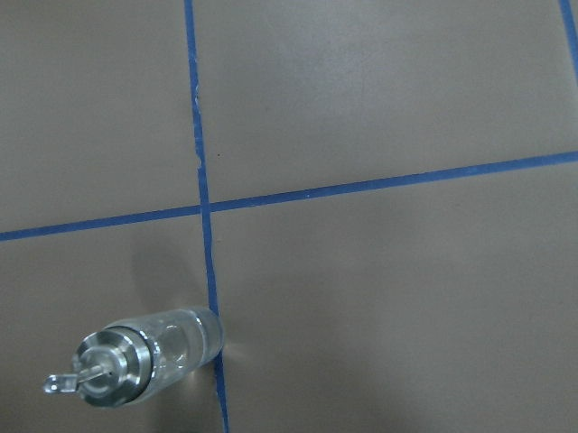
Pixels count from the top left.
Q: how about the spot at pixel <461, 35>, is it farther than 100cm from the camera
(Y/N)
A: N
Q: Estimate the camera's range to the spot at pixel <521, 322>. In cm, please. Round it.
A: 40cm
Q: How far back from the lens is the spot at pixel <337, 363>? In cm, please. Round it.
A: 42cm
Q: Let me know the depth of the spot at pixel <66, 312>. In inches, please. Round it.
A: 18in
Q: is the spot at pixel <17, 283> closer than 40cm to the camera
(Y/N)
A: N
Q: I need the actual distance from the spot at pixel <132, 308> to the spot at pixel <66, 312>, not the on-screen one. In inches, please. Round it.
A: 3in
